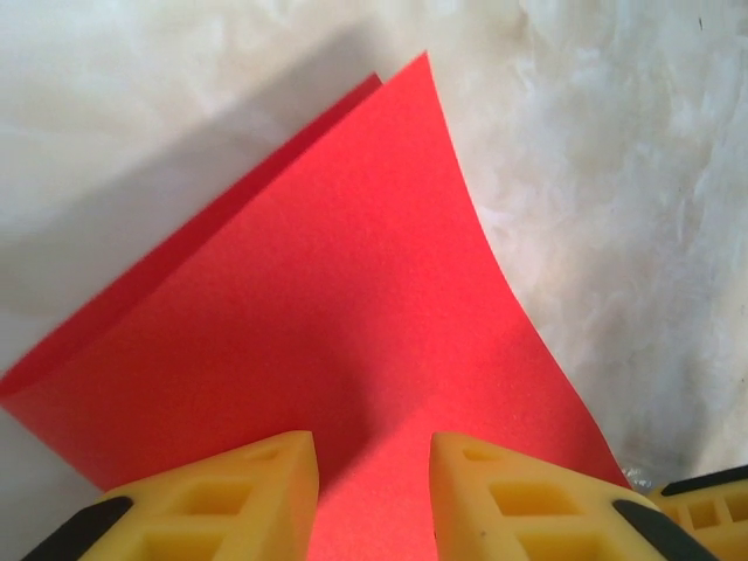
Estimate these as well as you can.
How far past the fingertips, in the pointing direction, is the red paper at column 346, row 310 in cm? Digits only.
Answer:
1.6
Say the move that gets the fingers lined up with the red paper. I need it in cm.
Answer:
left by 0.5 and up by 2.4
